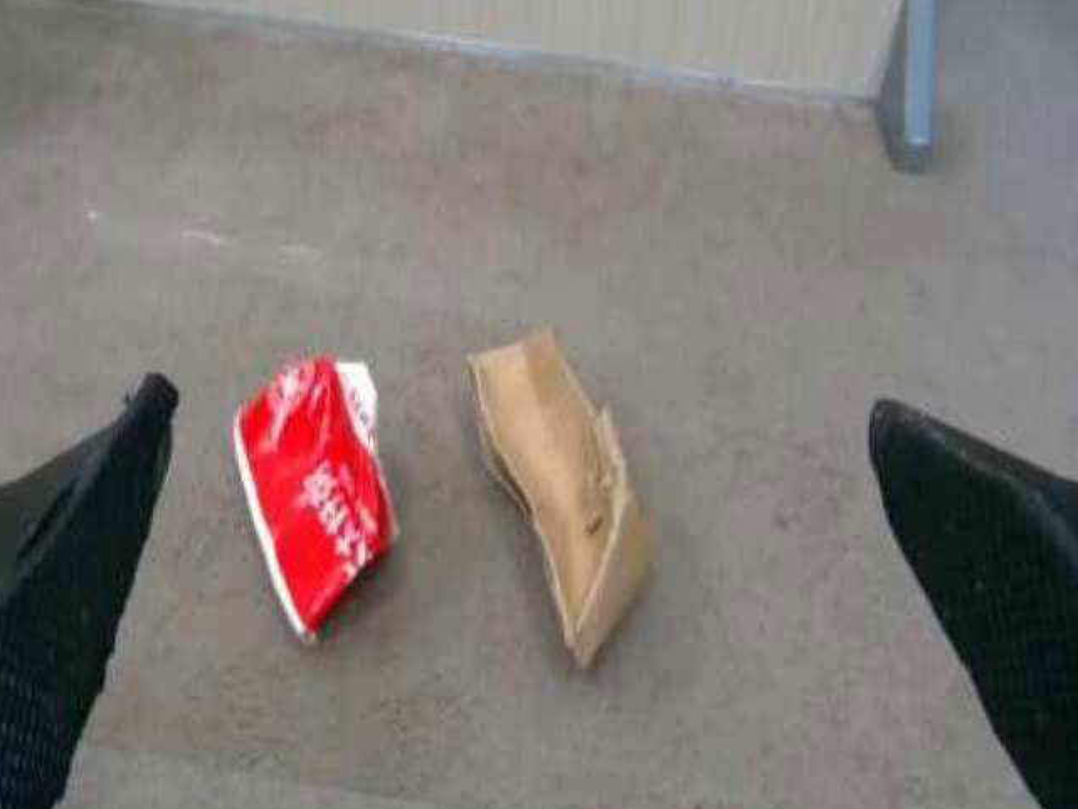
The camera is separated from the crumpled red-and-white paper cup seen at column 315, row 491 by 51.5 cm.
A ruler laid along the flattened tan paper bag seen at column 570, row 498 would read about 18.6 cm.
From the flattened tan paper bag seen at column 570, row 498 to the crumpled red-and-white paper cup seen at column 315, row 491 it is 16.0 cm.
